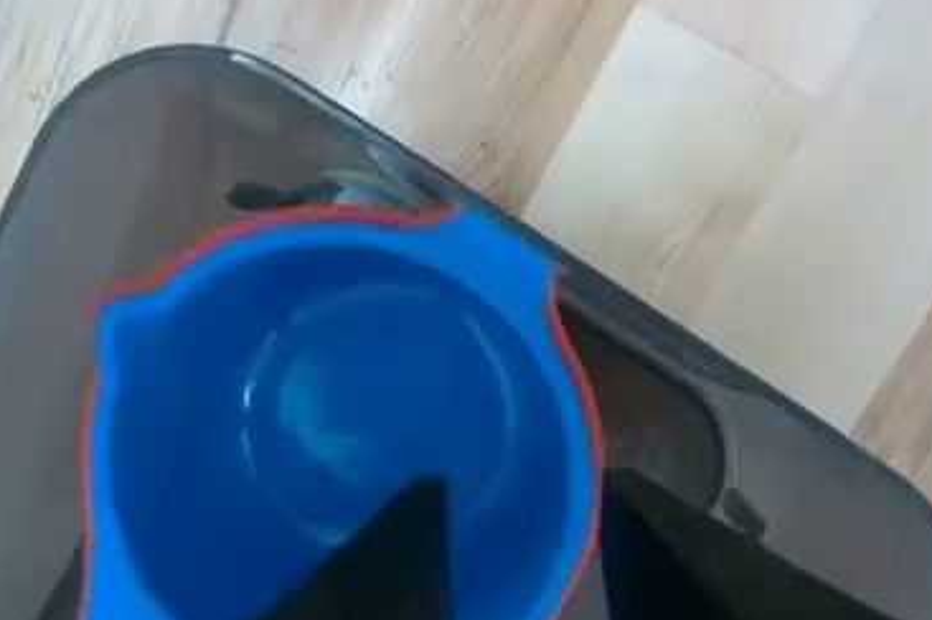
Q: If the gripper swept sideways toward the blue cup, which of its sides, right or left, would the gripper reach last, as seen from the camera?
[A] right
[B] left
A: B
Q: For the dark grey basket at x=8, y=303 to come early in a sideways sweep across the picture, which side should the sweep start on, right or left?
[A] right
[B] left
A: B
